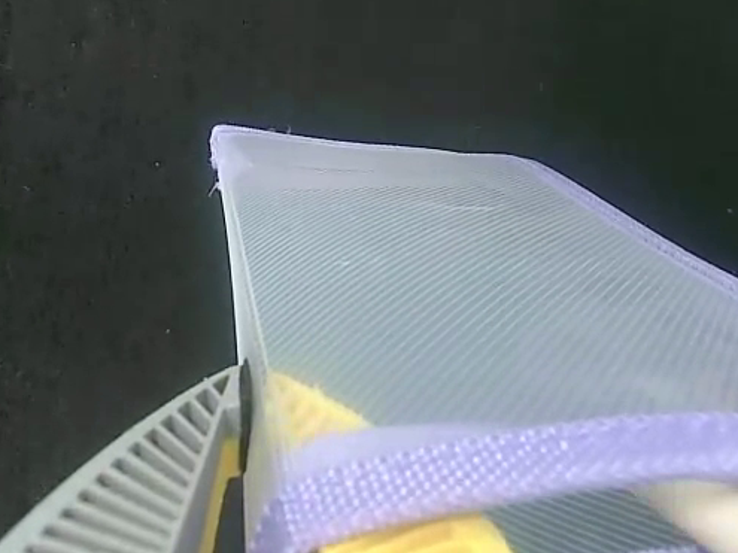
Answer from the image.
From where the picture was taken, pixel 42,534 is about three inches away.
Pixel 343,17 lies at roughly eleven inches from the camera.
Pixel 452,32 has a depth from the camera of eleven inches.
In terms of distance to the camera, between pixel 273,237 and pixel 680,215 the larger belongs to pixel 680,215.
